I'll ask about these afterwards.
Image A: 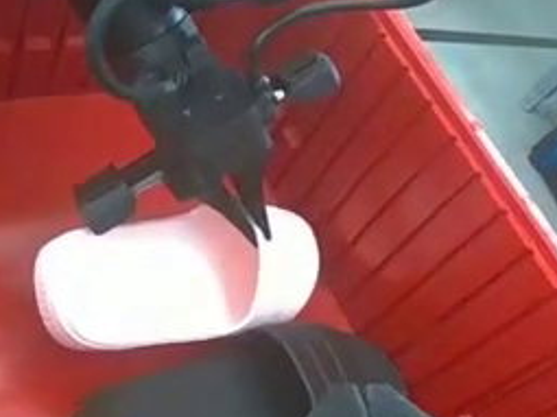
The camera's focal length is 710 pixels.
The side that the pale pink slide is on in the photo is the left.
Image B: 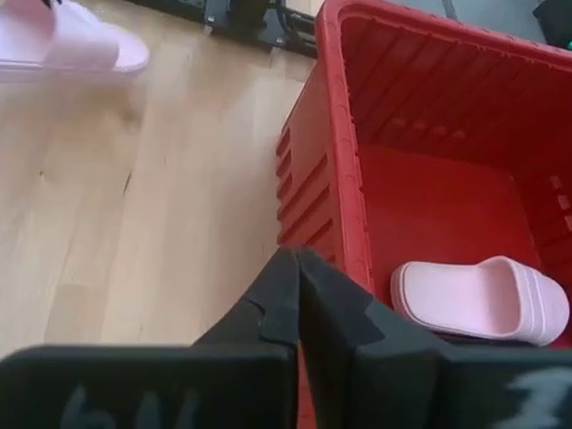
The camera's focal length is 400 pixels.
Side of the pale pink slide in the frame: right.
